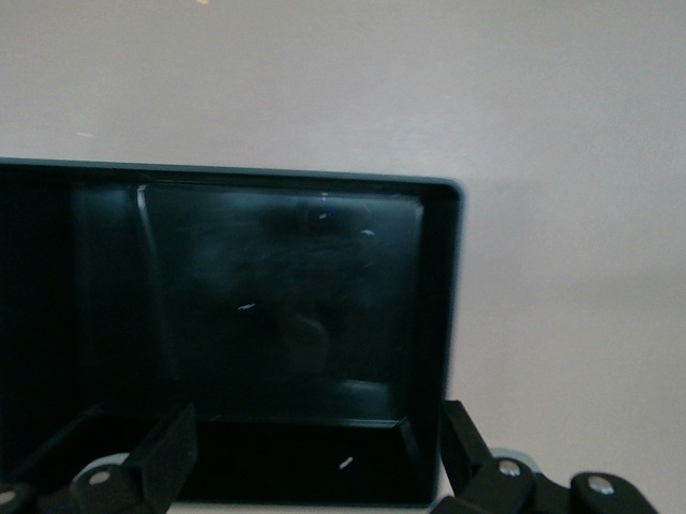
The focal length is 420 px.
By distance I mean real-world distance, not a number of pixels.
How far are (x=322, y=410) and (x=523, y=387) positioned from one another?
194 millimetres

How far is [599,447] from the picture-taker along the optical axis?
0.406m

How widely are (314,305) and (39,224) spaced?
23.6 centimetres

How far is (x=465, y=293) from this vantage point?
1.250ft

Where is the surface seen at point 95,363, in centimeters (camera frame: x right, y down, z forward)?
(-23.3, 9.8, 38.4)

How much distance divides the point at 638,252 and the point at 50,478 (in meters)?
0.532

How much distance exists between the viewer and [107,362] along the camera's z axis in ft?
1.261

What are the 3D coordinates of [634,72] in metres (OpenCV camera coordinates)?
(0.248, -0.161, 0.354)

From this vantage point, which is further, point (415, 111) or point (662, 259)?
point (662, 259)

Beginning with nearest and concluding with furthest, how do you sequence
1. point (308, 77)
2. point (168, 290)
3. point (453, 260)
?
1. point (453, 260)
2. point (308, 77)
3. point (168, 290)

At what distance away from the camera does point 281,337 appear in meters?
0.384

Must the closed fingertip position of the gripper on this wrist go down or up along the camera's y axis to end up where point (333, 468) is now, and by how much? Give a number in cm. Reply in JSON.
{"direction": "down", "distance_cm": 11.6}

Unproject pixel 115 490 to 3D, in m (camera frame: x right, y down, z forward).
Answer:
(-0.055, 0.055, 0.098)

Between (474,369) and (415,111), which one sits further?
(474,369)

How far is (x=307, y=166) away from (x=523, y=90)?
19.8 cm

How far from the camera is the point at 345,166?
1.187ft

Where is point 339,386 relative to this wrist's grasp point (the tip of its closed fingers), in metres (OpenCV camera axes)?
(0.005, 0.061, 0.229)

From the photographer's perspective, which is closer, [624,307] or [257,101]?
[257,101]

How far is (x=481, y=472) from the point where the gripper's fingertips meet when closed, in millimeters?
75

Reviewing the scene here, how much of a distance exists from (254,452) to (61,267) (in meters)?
0.231

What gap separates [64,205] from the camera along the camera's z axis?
356 millimetres

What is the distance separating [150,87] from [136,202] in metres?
0.099

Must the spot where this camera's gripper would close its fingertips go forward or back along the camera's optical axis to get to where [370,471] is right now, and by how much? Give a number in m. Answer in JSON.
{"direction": "forward", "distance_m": 0.178}

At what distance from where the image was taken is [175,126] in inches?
13.94

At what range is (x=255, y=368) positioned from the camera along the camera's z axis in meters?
0.388

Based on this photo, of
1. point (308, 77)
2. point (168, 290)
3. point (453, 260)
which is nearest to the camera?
point (453, 260)

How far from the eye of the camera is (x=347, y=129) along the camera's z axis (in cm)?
35.7
